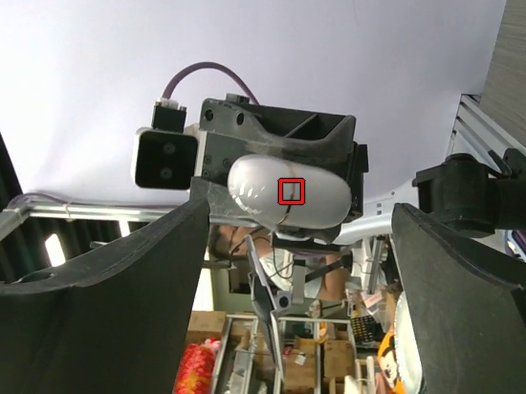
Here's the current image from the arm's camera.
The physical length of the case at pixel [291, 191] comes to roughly 4.7 cm.
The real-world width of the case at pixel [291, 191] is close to 2.7 cm.
